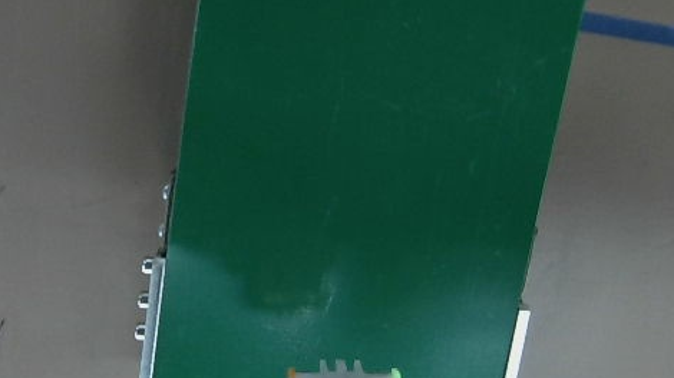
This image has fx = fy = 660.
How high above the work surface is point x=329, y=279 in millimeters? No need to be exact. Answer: 73
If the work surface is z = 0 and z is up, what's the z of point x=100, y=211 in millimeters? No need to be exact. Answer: 0
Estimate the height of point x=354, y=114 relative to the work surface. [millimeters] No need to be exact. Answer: 73
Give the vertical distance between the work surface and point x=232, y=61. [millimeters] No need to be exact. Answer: 73
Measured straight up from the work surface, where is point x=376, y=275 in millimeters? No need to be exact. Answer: 73
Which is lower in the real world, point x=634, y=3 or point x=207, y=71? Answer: point x=634, y=3
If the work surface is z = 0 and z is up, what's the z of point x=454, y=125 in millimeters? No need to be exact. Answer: 73
